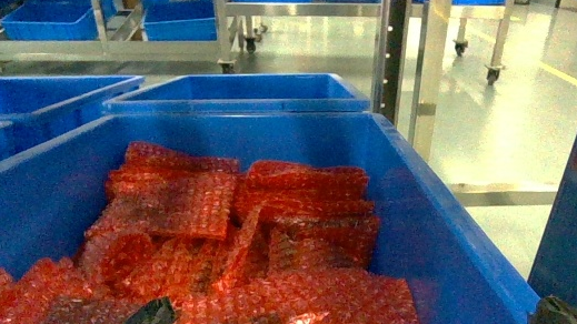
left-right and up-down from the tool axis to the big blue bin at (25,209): 0.247 m left, then 0.115 m down.
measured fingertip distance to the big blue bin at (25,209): 0.362 m.
